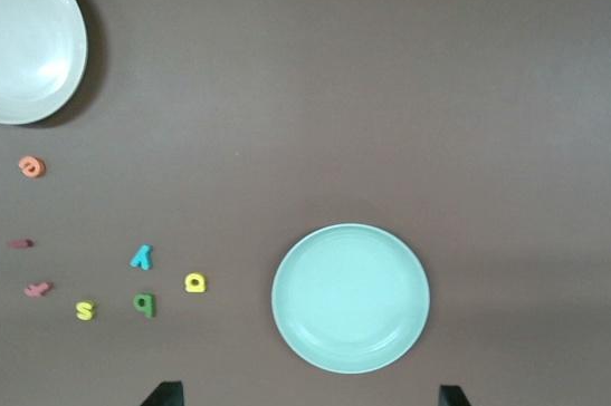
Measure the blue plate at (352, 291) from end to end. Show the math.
True size ≈ 20.0 cm
Edge pixels: (271, 298), (429, 298)
Size in the image = 429 − 271 = 158 px
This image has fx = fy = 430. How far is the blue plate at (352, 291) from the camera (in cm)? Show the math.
Depth = focal length × true size / size in the image = 430 × 20.0 / 158 = 54.4 cm
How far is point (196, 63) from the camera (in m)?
0.528
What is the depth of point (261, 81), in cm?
53.0
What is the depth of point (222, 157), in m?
0.547
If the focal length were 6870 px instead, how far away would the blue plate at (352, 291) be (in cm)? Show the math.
Depth = focal length × true size / size in the image = 6870 × 20.0 / 158 = 869.6 cm
